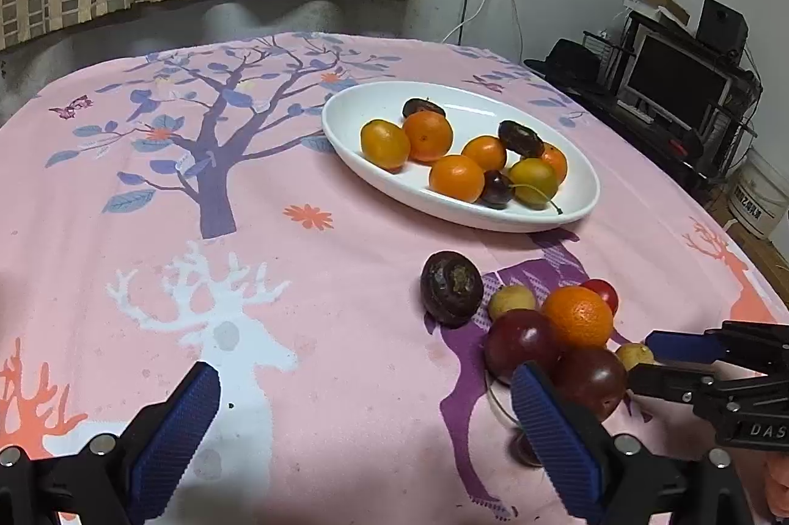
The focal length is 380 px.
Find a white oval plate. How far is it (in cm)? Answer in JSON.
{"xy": [473, 115], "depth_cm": 39.4}
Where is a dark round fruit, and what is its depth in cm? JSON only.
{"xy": [453, 290], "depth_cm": 19.0}
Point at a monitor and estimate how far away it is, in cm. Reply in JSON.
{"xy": [656, 68], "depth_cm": 100.2}
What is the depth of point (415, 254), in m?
0.23
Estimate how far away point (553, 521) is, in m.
0.12
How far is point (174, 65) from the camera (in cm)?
45.4
